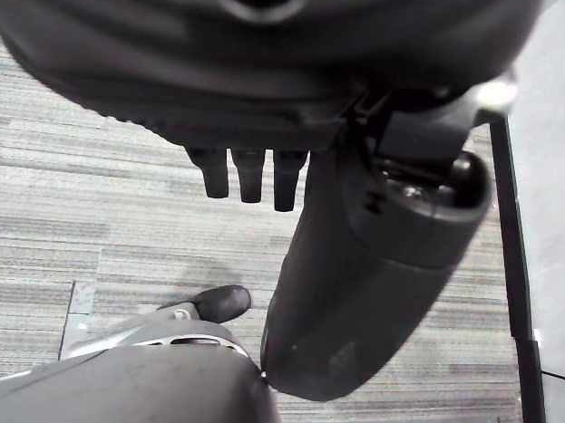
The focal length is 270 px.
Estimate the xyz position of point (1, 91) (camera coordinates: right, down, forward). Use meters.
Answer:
(-0.633, -0.271, 0.613)

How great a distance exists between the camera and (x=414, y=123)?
5.6cm

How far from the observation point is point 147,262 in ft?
1.909

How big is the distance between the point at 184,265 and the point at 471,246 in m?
0.750

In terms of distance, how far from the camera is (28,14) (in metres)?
0.046

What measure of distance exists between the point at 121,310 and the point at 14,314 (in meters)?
0.193

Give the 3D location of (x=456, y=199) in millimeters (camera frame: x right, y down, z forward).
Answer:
(40, -3, 63)

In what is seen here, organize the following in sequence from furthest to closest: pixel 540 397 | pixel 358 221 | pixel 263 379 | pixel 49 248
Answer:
pixel 540 397, pixel 49 248, pixel 263 379, pixel 358 221

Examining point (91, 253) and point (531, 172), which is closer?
point (91, 253)

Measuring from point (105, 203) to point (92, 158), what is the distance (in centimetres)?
10.8

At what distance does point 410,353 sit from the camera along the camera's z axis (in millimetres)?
645

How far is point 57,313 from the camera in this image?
20.86 inches

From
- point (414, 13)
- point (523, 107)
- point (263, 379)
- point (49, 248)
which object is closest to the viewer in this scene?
point (414, 13)

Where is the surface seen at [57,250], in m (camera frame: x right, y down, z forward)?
(-0.460, 0.080, 0.557)

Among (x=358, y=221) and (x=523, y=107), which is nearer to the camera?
(x=358, y=221)

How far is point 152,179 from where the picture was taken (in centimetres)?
62.6

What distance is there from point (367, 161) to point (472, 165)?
0.028 metres

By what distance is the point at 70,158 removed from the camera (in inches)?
23.81

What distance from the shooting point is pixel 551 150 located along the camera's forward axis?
0.700m

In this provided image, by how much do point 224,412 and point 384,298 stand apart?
0.081 metres

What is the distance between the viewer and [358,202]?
6.6 centimetres

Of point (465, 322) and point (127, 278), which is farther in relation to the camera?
point (465, 322)

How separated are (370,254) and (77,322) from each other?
0.664 meters
